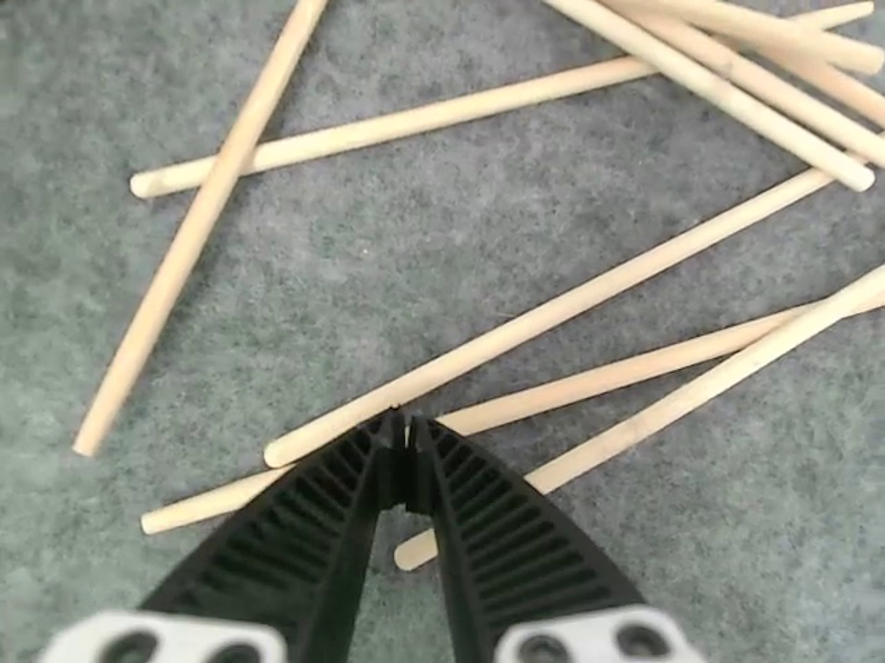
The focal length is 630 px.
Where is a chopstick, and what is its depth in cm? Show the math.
Location: (581, 305)
Edge pixels: (266, 459), (826, 175)
Size in the image = √((826 − 266)² + (459 − 175)²) = 628 px
Actual size ≈ 15.3 cm
Depth = focal length × actual size ÷ size in the image = 630 × 15.3 ÷ 628 = 15.3 cm
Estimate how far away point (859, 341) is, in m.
0.16
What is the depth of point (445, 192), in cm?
15.1
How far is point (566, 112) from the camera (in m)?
0.16
